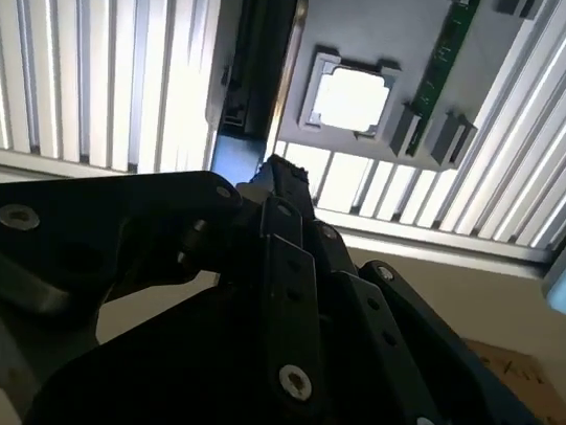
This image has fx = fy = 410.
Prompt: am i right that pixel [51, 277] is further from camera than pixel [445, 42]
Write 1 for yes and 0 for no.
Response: 0

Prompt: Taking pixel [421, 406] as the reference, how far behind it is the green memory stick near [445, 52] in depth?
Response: The depth of the green memory stick near [445, 52] exceeds that of pixel [421, 406] by 21.3 cm.

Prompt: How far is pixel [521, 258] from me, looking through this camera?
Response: The estimated depth of pixel [521, 258] from the camera is 41.4 cm.

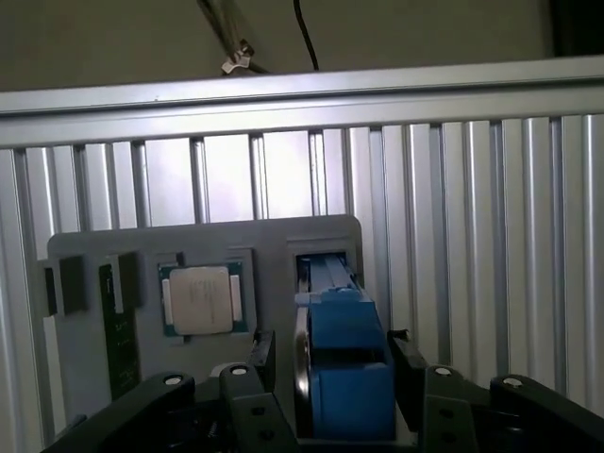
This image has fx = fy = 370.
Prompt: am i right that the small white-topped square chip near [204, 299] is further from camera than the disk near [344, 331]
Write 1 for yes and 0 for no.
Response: 1

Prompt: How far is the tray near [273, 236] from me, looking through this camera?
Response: The estimated depth of the tray near [273, 236] from the camera is 23.9 cm.

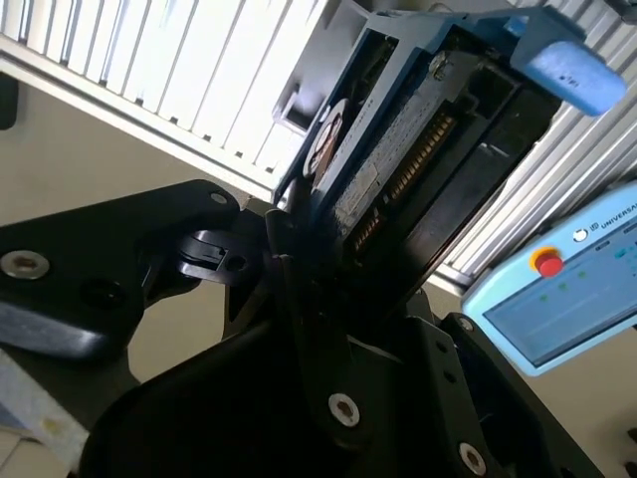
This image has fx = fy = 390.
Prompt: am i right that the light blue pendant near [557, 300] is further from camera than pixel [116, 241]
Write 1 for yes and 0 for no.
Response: 1

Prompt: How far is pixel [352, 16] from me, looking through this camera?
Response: The estimated depth of pixel [352, 16] from the camera is 38.2 cm.

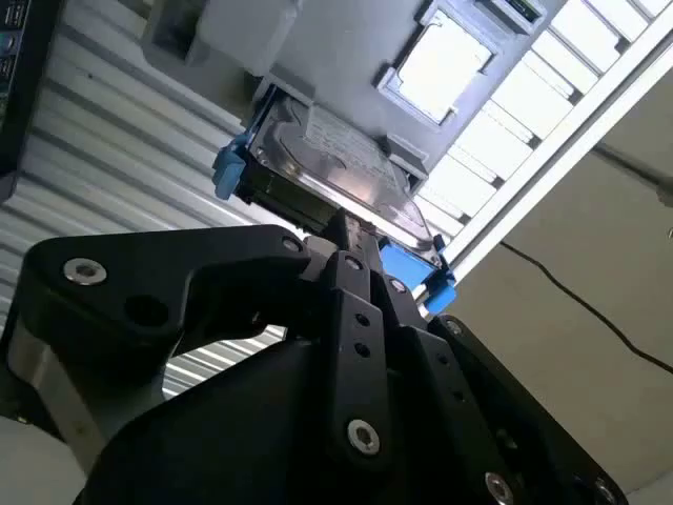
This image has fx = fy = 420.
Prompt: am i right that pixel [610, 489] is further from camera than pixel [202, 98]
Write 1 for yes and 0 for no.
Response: 0

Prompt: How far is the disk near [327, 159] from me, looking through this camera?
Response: The estimated depth of the disk near [327, 159] from the camera is 19.7 cm.

